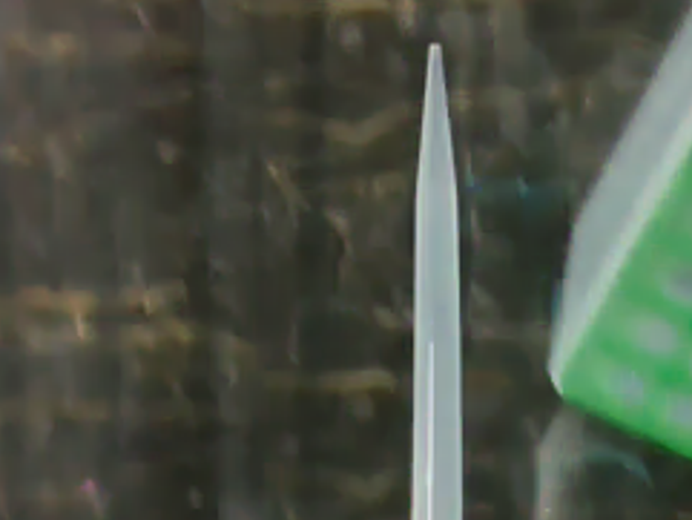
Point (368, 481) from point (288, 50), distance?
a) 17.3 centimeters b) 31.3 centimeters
a)
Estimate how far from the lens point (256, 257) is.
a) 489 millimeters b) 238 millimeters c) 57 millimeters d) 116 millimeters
a)
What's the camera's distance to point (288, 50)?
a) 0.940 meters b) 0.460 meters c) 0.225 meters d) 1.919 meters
b)
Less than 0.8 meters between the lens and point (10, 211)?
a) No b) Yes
b)
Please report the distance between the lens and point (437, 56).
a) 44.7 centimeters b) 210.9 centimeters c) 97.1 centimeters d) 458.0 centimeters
a)
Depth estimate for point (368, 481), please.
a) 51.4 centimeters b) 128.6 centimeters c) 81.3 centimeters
a)
